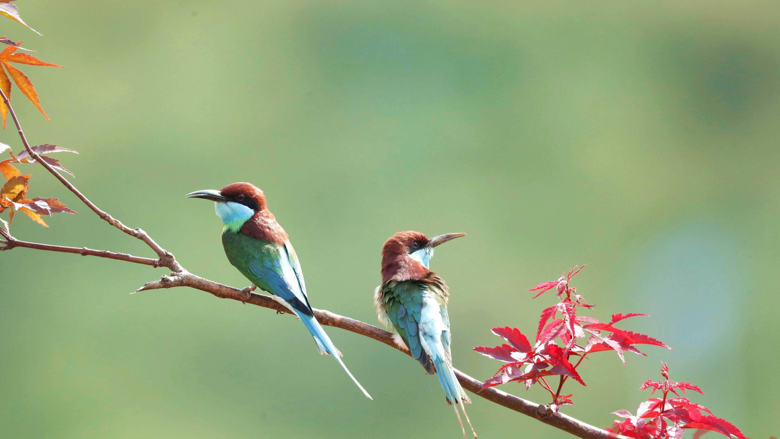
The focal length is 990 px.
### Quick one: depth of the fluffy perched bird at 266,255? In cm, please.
about 94.2 cm

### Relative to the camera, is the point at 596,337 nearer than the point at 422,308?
yes

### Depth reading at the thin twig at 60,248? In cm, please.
about 73.6 cm

